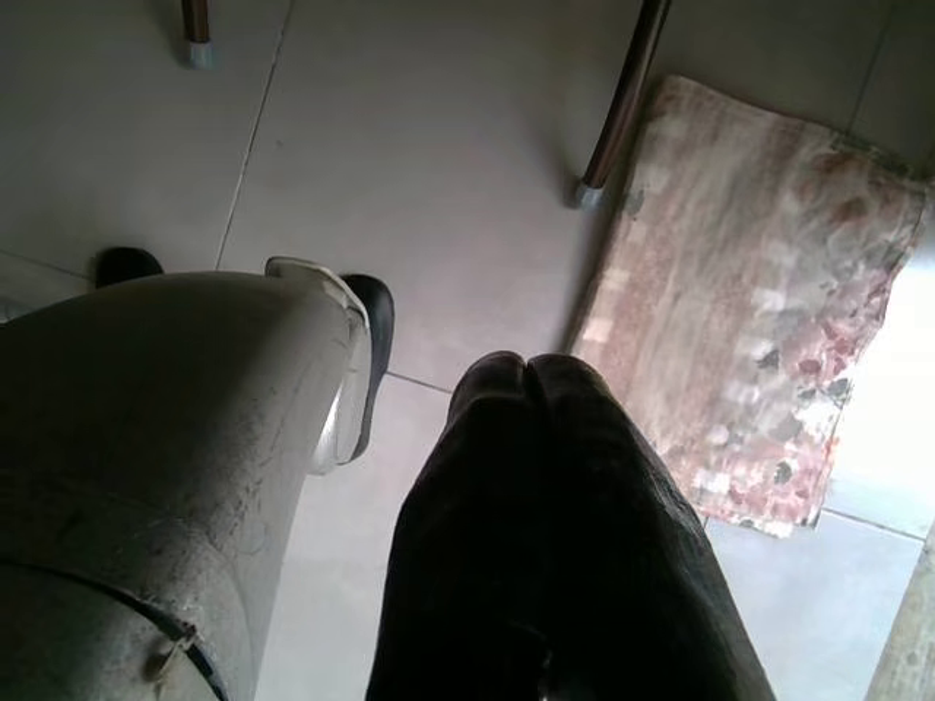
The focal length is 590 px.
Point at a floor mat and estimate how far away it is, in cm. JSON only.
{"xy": [760, 307], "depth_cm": 63.8}
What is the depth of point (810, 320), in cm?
63.9
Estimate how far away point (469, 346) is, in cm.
63.4
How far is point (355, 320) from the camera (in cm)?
33.0
